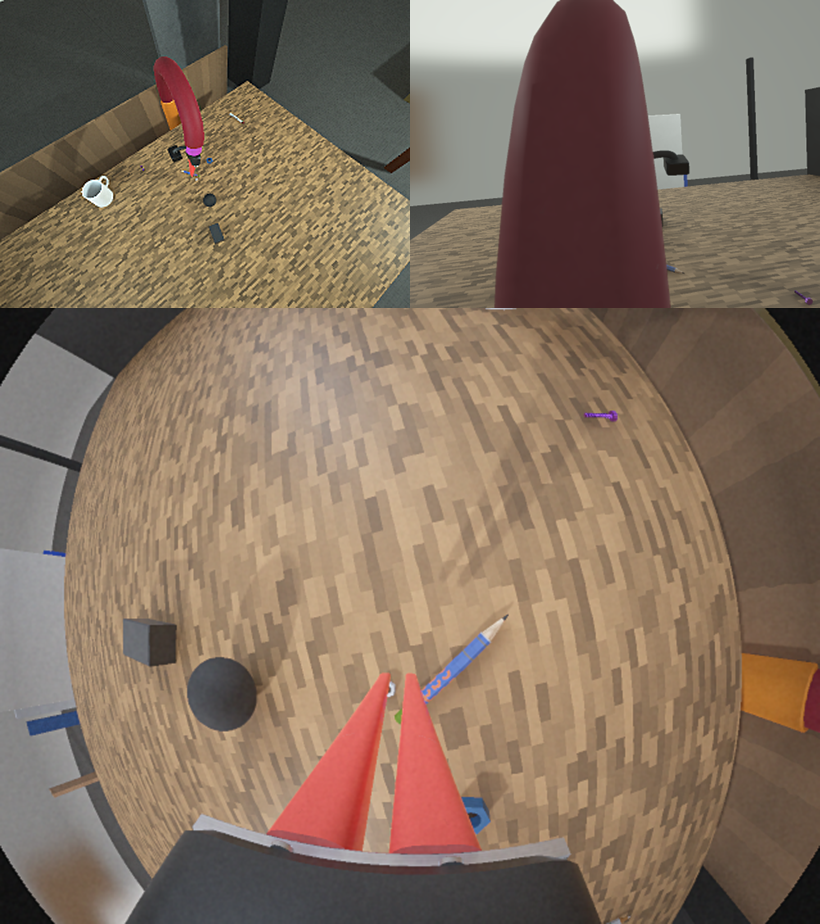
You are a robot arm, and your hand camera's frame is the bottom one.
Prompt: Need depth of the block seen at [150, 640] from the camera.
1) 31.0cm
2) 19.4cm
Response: 2

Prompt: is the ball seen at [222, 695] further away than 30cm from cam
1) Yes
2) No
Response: 2

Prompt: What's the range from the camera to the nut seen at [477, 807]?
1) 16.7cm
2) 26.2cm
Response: 1

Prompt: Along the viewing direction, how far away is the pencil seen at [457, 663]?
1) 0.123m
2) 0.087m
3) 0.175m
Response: 3

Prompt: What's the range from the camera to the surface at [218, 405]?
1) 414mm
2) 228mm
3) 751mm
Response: 2

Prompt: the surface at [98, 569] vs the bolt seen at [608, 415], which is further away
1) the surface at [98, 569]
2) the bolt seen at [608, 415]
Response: 1

